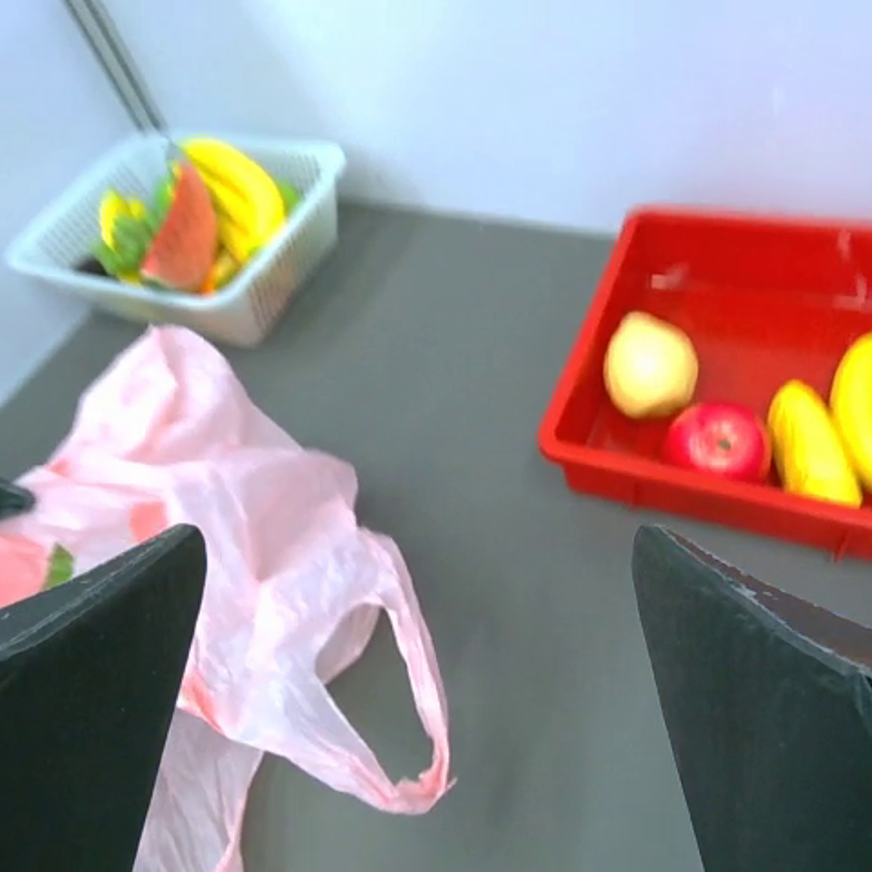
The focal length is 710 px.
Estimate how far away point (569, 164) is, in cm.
71.9
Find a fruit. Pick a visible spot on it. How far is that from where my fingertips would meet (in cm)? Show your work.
Where the fingertips would meet: at (418, 539), depth: about 14.9 cm
Fruit: at (718, 436), depth: about 50.2 cm
Ahead = object depth - fingertip depth = 50.2 - 14.9 = 35.3 cm
Right of the fingertips: about 20.4 cm
Down from the fingertips: about -2.4 cm
Total distance = sqrt(ahead^2 + right^2 + down^2) = sqrt(35.3^2 + 20.4^2 + (-2.4)^2) = 40.8 cm
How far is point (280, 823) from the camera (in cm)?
48.3
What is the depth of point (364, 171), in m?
0.856
